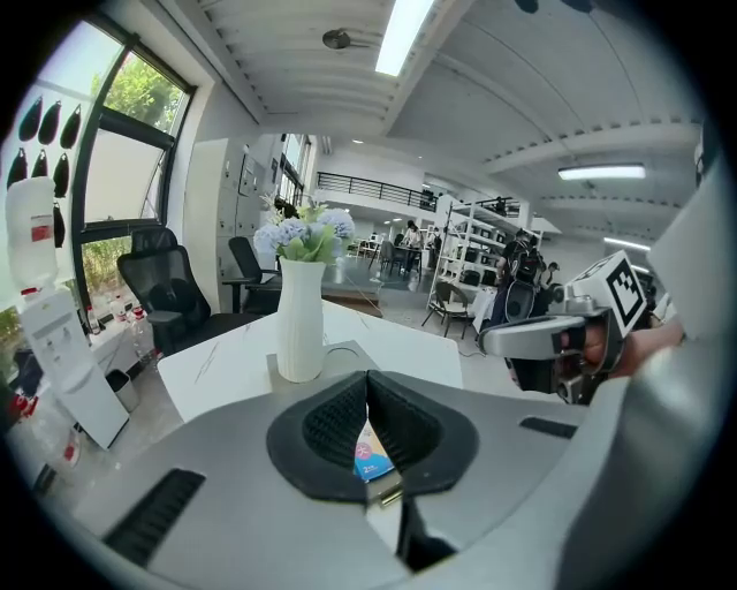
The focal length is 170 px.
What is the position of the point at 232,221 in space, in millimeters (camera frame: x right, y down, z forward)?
(-1315, -679, 1396)

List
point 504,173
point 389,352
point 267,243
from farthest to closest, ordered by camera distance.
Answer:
1. point 504,173
2. point 389,352
3. point 267,243

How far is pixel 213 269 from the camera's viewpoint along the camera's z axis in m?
1.272

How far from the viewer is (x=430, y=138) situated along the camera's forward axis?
6.925 ft

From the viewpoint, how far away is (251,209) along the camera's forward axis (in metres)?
1.714

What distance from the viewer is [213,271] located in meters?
1.277

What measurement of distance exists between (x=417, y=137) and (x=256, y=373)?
10.951ft

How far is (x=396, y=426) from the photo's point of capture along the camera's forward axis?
0.251ft

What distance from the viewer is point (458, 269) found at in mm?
2492

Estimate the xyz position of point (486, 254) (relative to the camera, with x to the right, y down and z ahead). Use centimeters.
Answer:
(215.0, -65.7, 271.4)

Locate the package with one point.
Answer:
[371, 459]

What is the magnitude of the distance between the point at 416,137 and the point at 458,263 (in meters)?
2.120

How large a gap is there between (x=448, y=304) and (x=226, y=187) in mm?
2951

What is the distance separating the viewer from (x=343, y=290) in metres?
2.825

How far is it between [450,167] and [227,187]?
3.224m

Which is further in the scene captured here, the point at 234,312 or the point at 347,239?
the point at 234,312

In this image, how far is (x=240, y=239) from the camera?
4.142 feet

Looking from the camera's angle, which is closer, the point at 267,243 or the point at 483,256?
the point at 267,243
